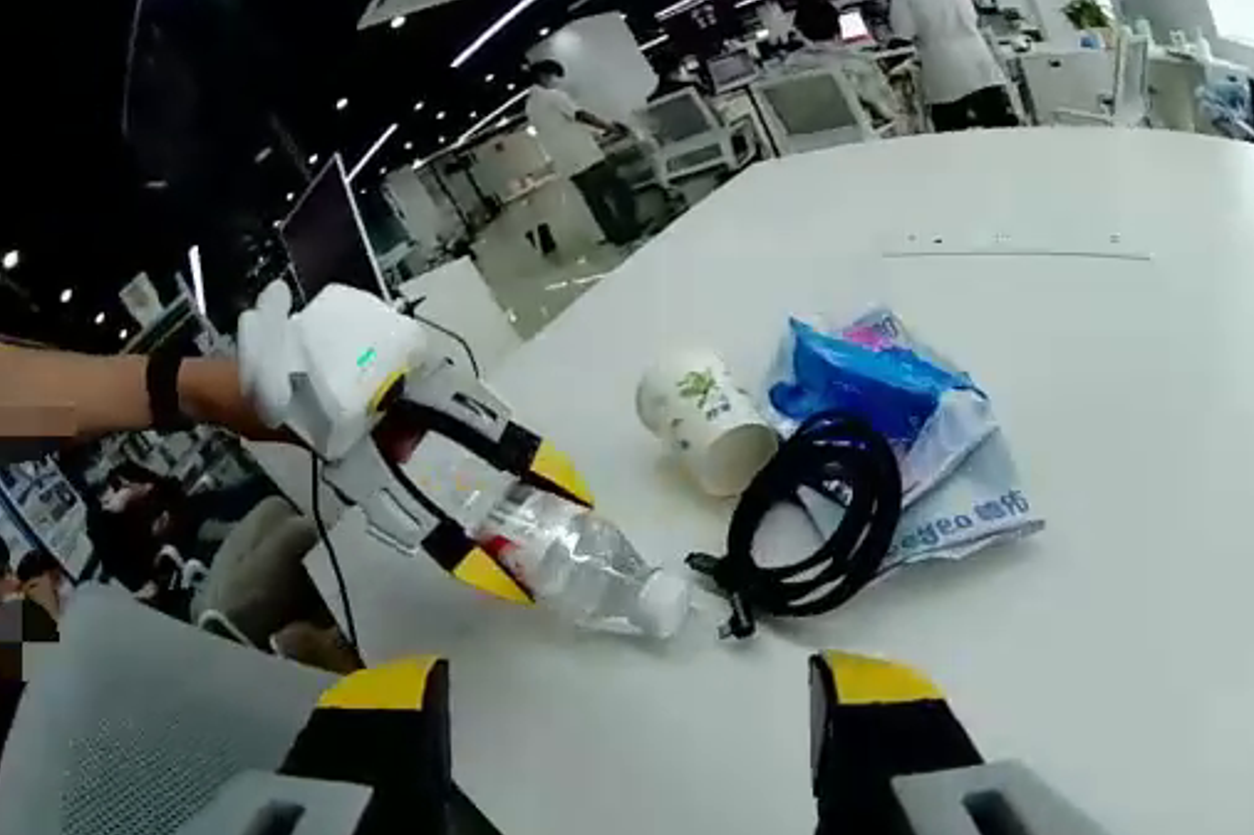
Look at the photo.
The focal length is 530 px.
(1) Moving your eyes downward from the top of the picture, which do you hit first: the cup or the bottle at (568,558)?
Solution: The cup
(2) If paint floods the photo upward from the bottom, does the cup stay clear of it longer than the bottle at (568,558)?
Solution: Yes
